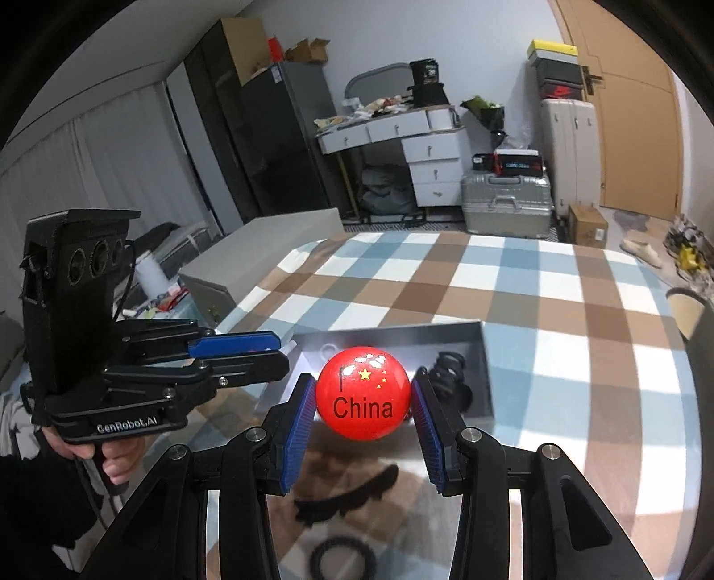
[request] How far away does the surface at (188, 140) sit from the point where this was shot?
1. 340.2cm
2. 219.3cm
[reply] 2
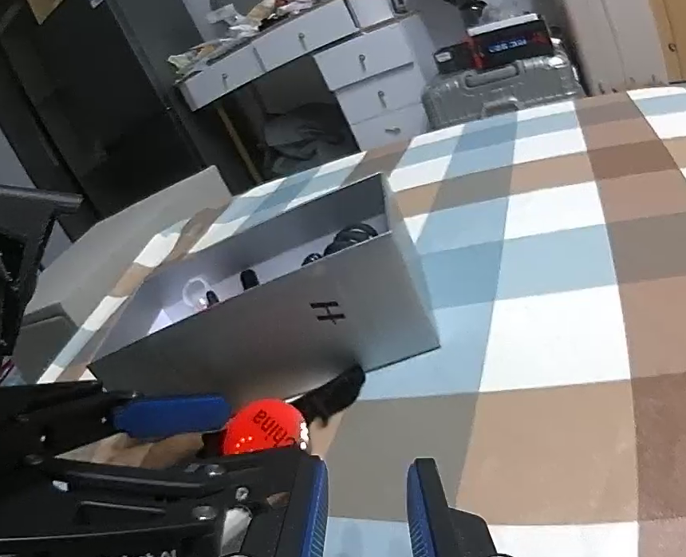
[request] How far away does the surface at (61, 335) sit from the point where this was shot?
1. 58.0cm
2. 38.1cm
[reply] 1
